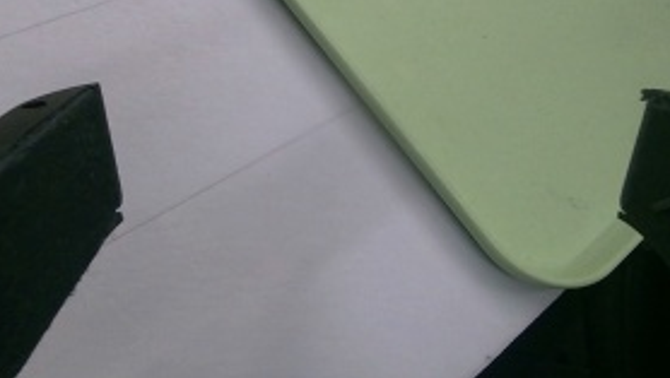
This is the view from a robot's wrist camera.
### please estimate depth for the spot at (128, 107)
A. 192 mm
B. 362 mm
A. 192 mm

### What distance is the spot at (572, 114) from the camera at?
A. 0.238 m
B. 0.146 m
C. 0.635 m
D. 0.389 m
A. 0.238 m

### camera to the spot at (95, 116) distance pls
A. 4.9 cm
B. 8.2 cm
B. 8.2 cm

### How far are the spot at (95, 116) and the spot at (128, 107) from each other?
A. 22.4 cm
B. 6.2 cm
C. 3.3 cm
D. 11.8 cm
D. 11.8 cm

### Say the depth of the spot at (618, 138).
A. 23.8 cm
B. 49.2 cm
A. 23.8 cm

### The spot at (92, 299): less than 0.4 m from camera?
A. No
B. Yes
B. Yes

